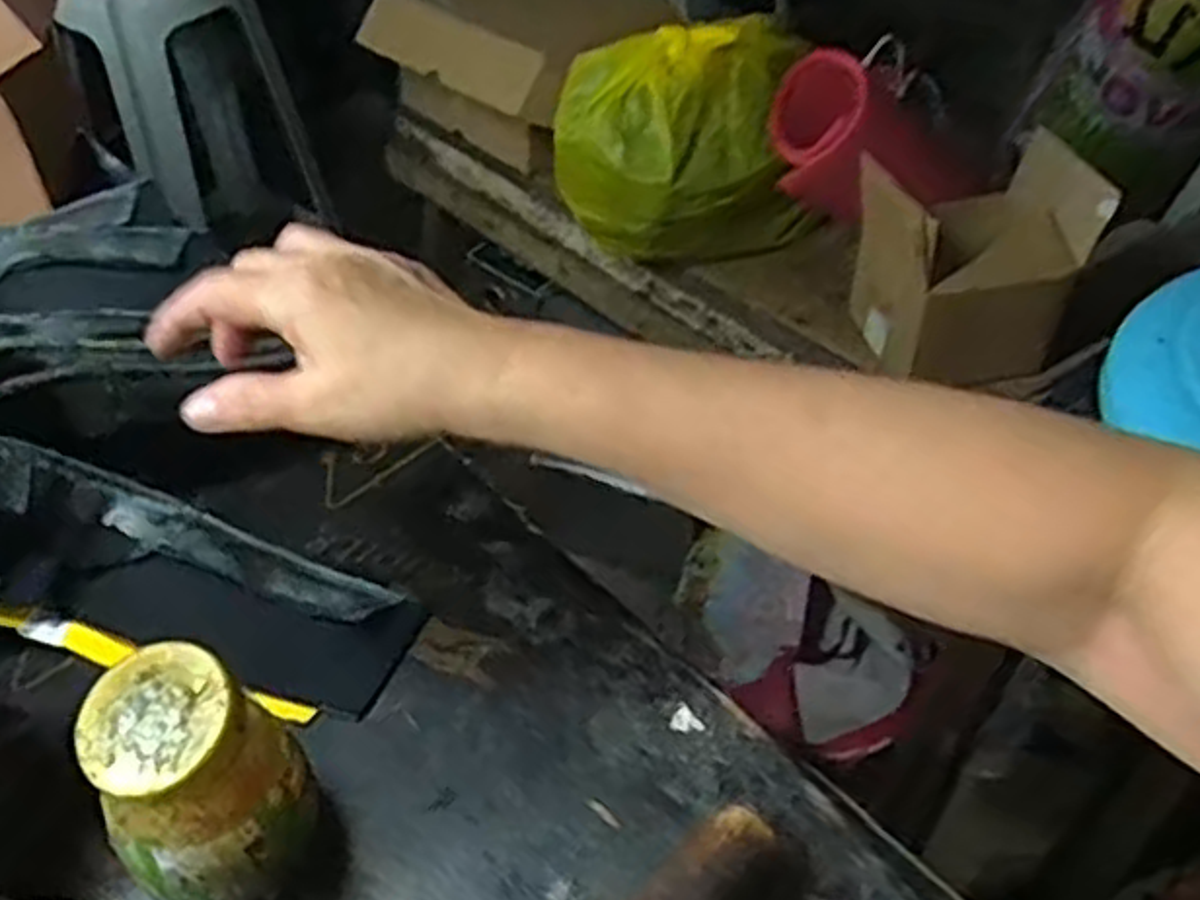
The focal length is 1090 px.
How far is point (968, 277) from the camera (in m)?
0.857
